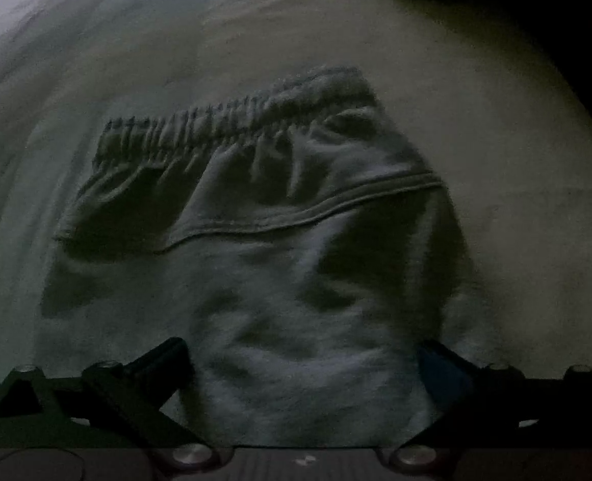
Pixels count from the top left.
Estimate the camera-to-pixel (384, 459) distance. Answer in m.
0.058 meters.
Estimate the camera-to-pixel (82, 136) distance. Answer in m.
0.292 meters.
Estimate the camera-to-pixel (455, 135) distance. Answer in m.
0.241 meters.
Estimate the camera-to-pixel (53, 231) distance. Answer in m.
0.240 meters.
